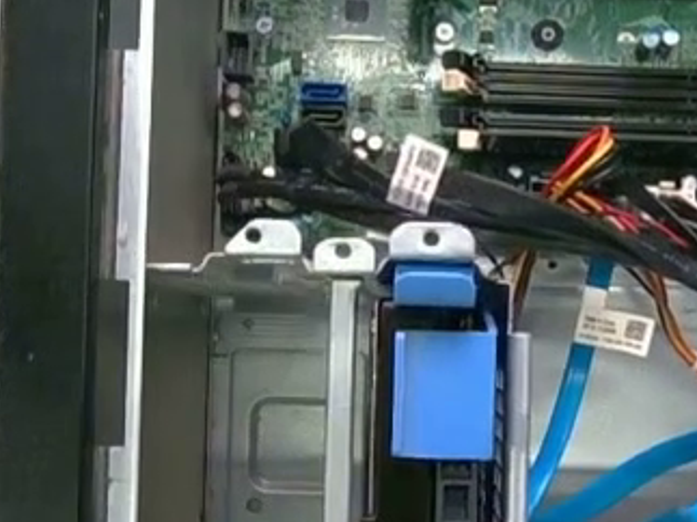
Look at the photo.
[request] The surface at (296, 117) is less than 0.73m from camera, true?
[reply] Yes
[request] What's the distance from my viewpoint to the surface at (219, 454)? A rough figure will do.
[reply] Close to 0.33m.
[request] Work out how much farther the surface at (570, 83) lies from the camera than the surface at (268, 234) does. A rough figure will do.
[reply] Roughly 0.13m farther from the camera.
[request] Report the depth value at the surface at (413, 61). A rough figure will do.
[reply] The depth is 0.32m.
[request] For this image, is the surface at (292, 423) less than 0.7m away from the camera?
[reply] Yes
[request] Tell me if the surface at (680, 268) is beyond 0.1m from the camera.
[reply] Yes
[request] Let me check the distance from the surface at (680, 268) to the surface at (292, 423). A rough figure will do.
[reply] About 0.16m, straight-line.
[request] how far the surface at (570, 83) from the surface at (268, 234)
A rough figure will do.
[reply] I get 0.18m.
